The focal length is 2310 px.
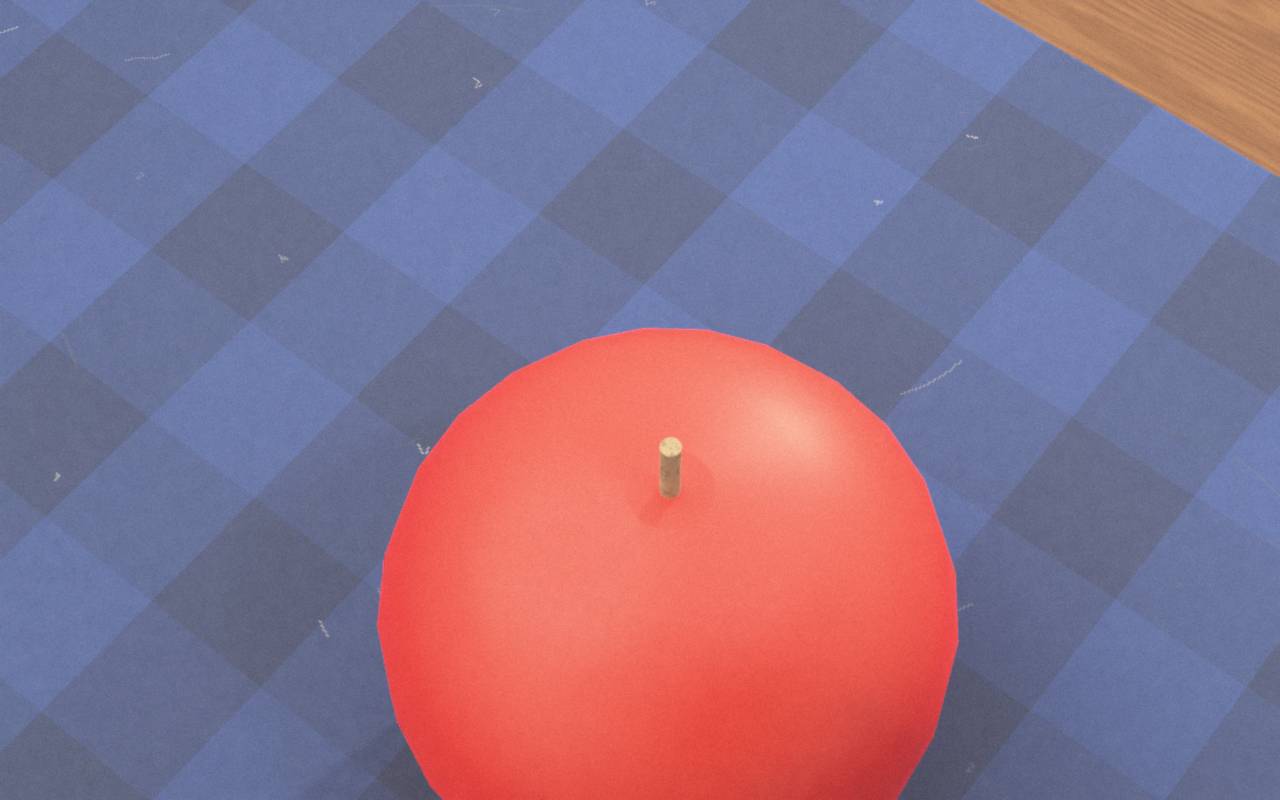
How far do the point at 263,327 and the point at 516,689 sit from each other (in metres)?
0.11

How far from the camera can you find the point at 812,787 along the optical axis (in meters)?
0.27

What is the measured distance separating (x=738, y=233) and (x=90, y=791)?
133mm

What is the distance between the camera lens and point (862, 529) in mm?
275

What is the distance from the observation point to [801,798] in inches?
10.72

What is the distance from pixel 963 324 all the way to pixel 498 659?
12.3cm

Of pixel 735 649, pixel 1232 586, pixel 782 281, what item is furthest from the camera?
pixel 782 281

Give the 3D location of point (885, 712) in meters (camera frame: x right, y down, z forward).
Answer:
(0.029, 0.037, 0.275)

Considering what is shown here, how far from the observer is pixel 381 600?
294 mm

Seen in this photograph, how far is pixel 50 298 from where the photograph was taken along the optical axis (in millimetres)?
366

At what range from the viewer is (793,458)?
275mm

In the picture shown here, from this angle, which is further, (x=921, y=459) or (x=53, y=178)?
(x=53, y=178)

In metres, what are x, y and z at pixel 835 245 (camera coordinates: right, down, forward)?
(0.031, -0.025, 0.371)

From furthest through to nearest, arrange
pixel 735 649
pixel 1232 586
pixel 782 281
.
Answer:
pixel 782 281
pixel 1232 586
pixel 735 649

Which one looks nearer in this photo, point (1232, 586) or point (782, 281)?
point (1232, 586)

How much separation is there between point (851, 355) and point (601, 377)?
0.282 feet

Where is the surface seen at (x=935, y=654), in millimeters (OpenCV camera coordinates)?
(36, 31, 282)

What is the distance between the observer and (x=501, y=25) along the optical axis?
0.39 m

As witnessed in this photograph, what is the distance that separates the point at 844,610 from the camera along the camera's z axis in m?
0.27

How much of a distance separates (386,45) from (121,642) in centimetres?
11.5

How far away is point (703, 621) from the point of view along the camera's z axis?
26.5 cm
